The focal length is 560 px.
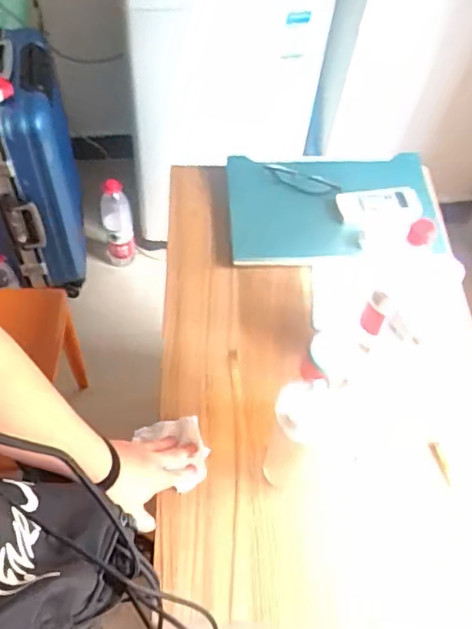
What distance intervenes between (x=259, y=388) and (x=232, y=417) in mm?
62

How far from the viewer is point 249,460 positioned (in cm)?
76.8

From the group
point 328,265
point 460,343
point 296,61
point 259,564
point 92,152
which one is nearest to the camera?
point 259,564

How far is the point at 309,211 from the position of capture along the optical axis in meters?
1.065

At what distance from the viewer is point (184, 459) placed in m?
0.715

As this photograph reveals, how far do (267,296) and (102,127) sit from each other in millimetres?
1369

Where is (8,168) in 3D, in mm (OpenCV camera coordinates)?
(-564, -358, 1398)

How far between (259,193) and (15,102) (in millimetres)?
670

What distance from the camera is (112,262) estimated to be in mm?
1988

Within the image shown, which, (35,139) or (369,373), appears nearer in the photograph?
(369,373)

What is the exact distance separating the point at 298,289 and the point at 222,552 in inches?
17.40

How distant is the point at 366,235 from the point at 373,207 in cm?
6.3

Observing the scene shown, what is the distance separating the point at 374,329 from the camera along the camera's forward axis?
85.2cm

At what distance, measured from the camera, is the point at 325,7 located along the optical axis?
142.1cm

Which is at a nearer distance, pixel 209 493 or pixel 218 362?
pixel 209 493

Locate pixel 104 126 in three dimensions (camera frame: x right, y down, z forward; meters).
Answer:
(-0.469, -0.655, 2.047)

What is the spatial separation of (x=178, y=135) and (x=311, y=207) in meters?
1.055

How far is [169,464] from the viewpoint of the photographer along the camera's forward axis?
698 millimetres

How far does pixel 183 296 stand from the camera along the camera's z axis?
3.033 ft

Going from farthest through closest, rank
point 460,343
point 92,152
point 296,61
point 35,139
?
point 92,152, point 296,61, point 35,139, point 460,343

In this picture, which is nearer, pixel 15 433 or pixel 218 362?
pixel 15 433

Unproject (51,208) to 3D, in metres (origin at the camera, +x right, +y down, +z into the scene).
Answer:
(-0.496, -0.282, 1.520)

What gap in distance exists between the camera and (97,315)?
6.374 feet
